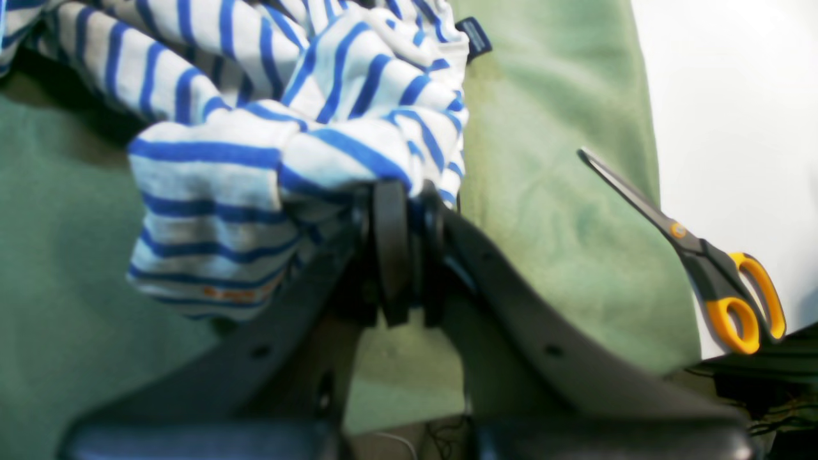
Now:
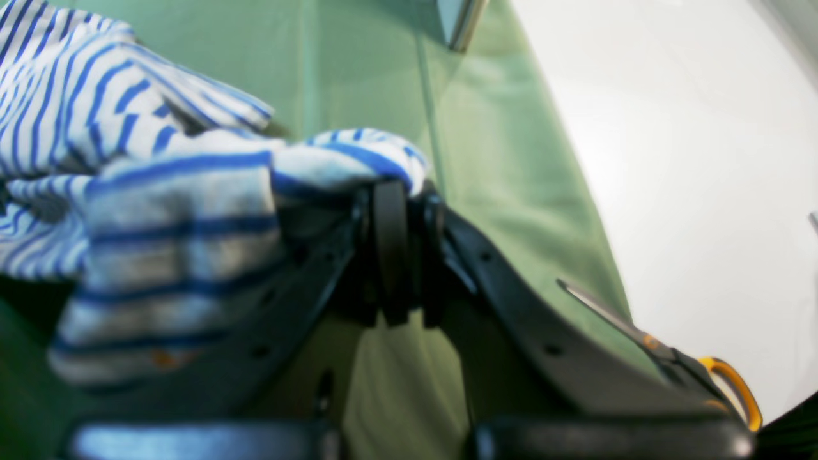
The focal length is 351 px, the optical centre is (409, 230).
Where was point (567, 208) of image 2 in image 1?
[606, 60]
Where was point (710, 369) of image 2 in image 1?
[739, 266]
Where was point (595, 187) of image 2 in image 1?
[641, 42]
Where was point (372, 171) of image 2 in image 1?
moved
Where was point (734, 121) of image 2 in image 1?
out of view
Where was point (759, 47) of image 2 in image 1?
out of view
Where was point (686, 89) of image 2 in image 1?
out of view
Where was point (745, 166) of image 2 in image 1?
[816, 45]
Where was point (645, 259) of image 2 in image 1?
[687, 136]
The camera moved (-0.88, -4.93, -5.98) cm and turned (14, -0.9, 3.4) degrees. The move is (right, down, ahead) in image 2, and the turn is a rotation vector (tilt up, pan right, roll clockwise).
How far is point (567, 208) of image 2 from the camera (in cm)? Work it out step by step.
Match in image 1: (606, 60)
Lens distortion: small
Without the rotation = (606, 60) rotated by (-14, 0.9, -3.4) degrees = (589, 145)
Shift in y = 145 - 208 = -63 px
Pixels from centre = 145 - 230 = -85 px
Depth = (focal length · move down - pixels from centre · move ahead) / shift = (351 · (-4.93) - (-85) · (-5.98)) / (-63) = (-1730.43 - 508.3) / (-63) = -2238.73 / (-63) = 35.5 cm
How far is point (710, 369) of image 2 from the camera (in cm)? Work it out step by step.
Match in image 1: (739, 266)
Lens distortion: small
Without the rotation = (739, 266) rotated by (-14, 0.9, -3.4) degrees = (771, 336)
Shift in x = 771 - 710 = 61 px
Pixels from centre = 771 - 409 = 362 px
Depth = (focal length · move right - pixels from centre · move ahead) / shift = (351 · (-0.88) - 362 · (-5.98)) / 61 = (-308.88 - (-2164.76)) / 61 = 1855.88 / 61 = 30.4 cm
